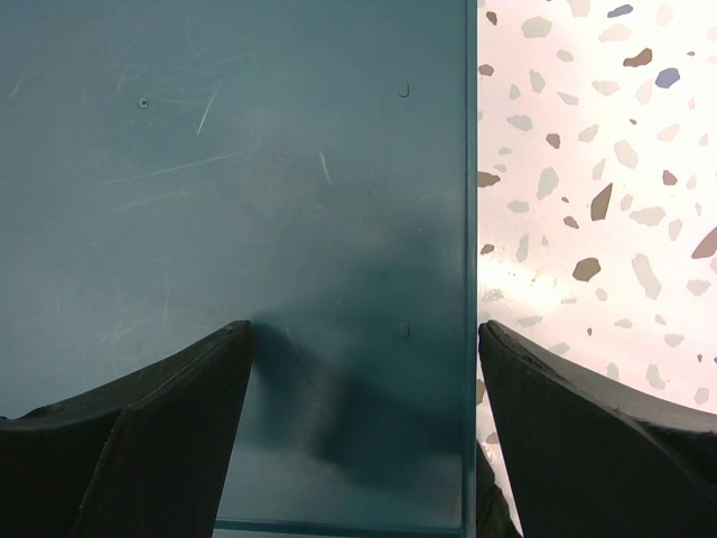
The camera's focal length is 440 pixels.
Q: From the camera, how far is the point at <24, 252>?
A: 16.1 cm
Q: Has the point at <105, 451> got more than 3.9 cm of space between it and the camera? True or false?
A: True
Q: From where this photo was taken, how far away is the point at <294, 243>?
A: 15.0 cm
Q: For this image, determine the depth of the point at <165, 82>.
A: 15.3 cm
